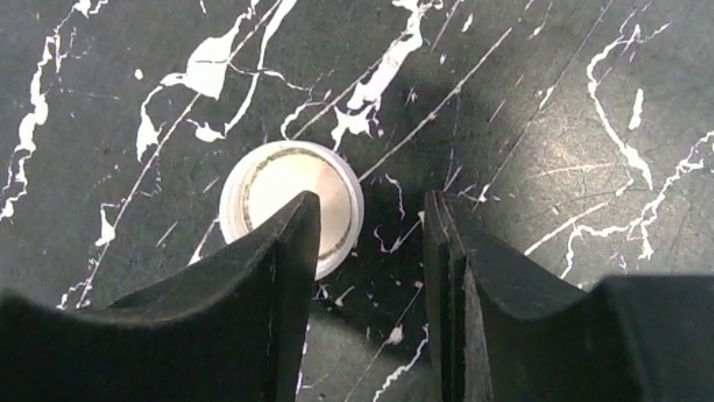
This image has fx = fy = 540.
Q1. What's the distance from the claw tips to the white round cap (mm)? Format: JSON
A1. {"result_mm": 30}

